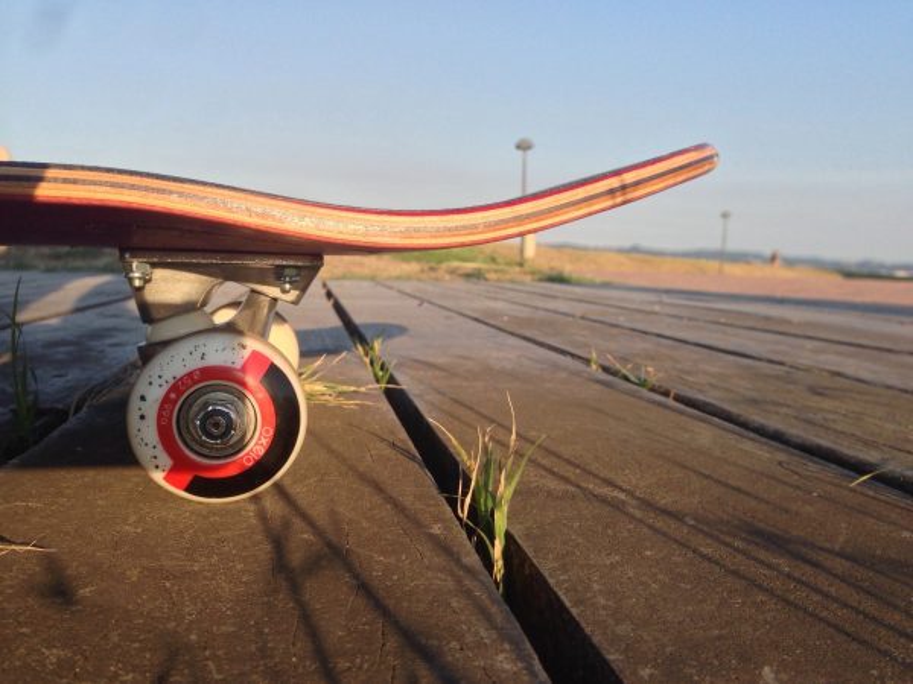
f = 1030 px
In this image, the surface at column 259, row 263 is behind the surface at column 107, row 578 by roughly four inches.
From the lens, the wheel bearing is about twelve inches away.
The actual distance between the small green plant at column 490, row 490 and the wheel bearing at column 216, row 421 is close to three inches.
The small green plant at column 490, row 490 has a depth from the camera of twelve inches.
